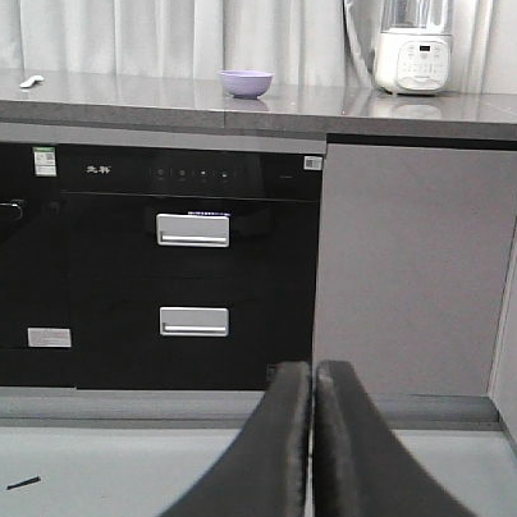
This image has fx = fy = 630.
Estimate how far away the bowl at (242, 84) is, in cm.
152.0
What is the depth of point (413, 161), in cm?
143.3
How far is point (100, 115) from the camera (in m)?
1.358
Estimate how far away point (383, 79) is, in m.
1.833
